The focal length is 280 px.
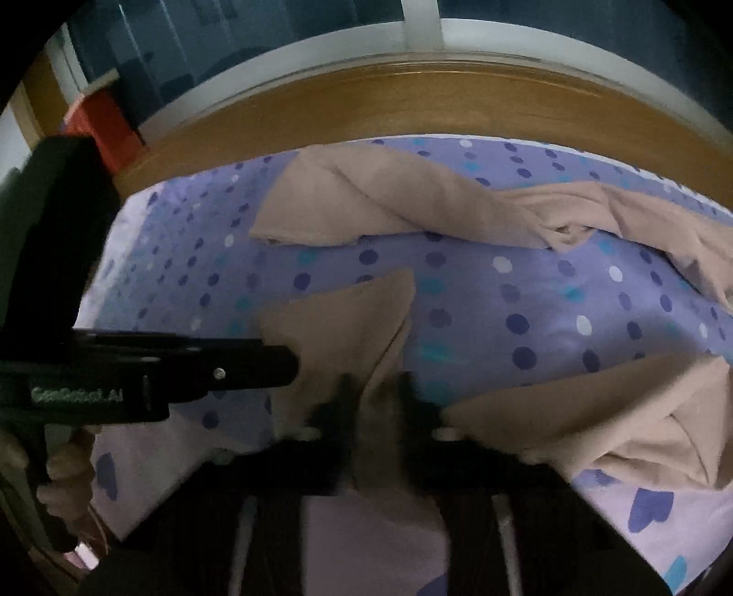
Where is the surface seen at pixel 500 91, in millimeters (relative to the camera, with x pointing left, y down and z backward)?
(-112, -191, -172)

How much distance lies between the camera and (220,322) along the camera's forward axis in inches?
6.82

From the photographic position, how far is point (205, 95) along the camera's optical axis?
28.9cm

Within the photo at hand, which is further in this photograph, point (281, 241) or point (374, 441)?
point (281, 241)

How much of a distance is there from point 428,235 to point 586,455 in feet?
0.51

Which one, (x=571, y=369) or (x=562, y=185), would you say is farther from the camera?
(x=562, y=185)

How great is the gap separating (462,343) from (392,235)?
0.278 ft

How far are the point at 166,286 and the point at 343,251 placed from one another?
17.4 centimetres

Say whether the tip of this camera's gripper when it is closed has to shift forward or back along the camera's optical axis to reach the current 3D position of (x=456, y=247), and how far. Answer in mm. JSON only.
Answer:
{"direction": "forward", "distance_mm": 35}

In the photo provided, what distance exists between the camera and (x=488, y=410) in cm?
11.3

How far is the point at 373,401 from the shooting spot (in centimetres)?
12.5

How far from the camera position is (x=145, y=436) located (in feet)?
0.45

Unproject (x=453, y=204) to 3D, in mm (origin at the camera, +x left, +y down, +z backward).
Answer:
(-49, -63, -158)

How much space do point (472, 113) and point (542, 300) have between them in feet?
0.60

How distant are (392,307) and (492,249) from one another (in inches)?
2.89

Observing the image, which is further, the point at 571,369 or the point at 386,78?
the point at 386,78

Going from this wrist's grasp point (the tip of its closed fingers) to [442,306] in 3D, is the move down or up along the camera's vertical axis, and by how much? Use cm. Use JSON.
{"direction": "up", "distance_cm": 3.8}

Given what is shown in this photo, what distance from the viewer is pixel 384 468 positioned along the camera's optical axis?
11.0 centimetres

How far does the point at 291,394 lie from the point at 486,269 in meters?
0.13

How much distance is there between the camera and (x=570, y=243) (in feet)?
0.48

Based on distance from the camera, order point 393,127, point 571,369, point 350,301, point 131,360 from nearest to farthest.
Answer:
point 131,360 → point 571,369 → point 350,301 → point 393,127

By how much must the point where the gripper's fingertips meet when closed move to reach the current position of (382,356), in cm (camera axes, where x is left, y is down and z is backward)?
(-0.4, -1.4, -0.6)

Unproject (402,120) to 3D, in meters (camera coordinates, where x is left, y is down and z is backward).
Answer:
(-0.028, -0.174, -0.216)

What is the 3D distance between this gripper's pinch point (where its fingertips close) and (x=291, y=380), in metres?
0.04

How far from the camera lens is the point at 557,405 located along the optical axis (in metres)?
0.11

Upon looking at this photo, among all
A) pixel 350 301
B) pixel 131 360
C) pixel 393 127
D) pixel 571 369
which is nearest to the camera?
pixel 131 360

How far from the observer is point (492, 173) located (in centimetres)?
19.2
